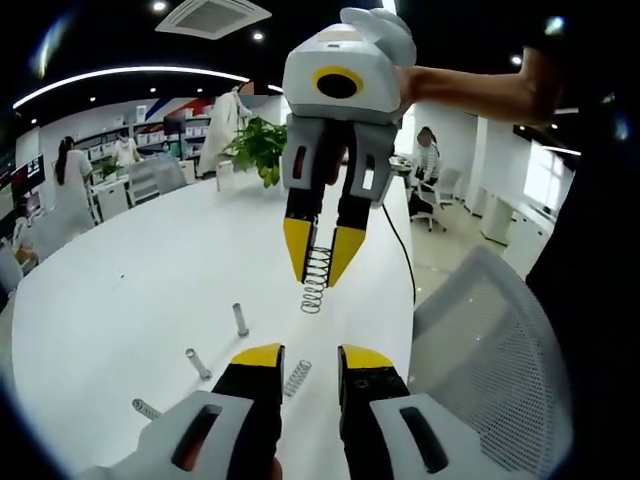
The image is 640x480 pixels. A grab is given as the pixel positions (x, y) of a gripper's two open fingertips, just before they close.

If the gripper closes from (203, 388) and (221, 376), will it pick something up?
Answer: No

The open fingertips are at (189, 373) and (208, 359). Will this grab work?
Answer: Yes

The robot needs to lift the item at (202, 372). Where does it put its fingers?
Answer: [[187, 372], [211, 359]]

